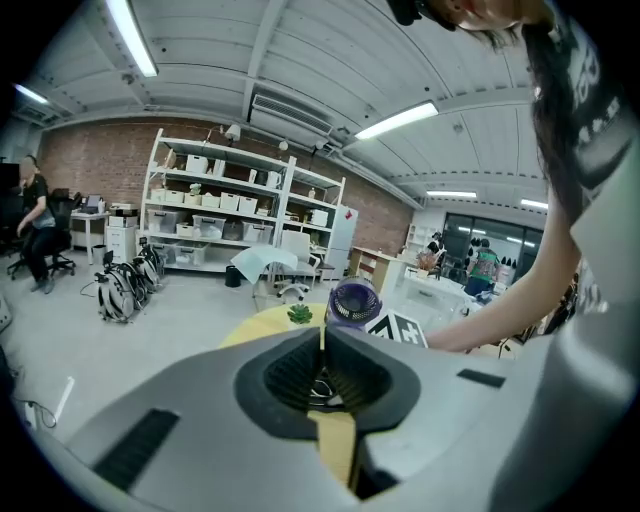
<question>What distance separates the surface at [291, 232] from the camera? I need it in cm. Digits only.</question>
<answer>220</answer>
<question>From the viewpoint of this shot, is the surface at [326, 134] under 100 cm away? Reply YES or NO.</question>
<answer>NO</answer>
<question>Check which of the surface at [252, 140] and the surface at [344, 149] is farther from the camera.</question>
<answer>surface at [344, 149]</answer>
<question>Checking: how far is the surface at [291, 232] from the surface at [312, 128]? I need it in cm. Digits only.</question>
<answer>171</answer>
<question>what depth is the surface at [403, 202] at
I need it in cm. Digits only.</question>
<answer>440</answer>
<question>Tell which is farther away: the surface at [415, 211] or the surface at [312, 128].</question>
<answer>surface at [415, 211]</answer>
